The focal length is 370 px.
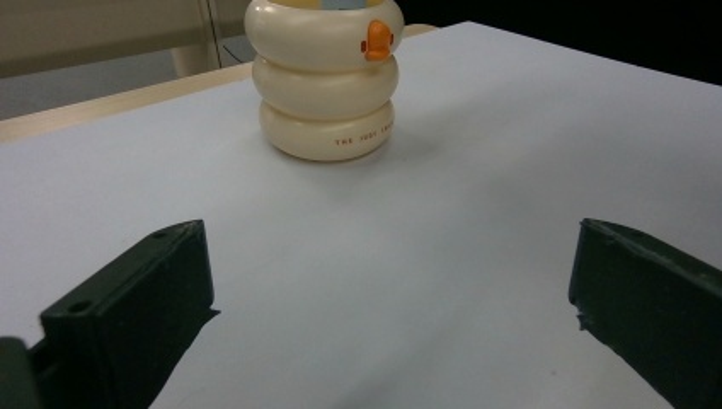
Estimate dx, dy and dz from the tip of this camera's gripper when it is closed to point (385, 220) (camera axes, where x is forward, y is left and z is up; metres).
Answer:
(0.113, -0.006, -0.004)

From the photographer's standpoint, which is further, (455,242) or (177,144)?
(177,144)

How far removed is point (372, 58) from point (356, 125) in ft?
0.150

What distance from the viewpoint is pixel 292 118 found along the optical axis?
0.251m

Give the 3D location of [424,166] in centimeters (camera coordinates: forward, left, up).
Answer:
(27.2, -4.8, 2.8)

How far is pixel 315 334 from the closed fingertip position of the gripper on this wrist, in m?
0.081

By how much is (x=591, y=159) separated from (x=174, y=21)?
1.573 metres

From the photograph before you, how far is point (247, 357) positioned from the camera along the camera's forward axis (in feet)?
0.516

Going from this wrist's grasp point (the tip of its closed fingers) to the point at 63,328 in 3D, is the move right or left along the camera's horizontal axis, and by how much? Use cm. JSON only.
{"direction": "left", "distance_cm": 5.3}

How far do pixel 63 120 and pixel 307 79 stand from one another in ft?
0.885

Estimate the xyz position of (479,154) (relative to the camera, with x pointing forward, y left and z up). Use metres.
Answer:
(0.288, -0.094, 0.039)

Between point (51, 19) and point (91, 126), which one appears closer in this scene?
point (91, 126)

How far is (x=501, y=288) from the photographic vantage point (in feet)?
0.622

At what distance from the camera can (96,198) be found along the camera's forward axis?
232 millimetres

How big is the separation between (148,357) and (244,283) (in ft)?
0.408

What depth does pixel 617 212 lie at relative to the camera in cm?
23.9

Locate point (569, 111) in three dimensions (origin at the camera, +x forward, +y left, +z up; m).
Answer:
(0.348, -0.200, 0.087)

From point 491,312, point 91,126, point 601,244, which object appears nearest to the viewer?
point 601,244

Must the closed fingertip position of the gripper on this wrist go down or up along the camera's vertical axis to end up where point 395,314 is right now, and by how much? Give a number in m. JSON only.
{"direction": "down", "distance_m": 0.046}

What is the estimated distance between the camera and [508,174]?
26.8 centimetres

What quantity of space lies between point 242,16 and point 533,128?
57.56 inches

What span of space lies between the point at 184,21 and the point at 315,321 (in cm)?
160.8

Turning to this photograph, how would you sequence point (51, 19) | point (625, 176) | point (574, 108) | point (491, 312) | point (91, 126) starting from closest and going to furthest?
point (491, 312), point (625, 176), point (91, 126), point (574, 108), point (51, 19)

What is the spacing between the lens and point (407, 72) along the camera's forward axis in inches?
16.25

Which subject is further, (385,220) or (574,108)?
(574,108)

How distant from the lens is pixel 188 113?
323 millimetres

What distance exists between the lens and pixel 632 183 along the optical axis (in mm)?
264
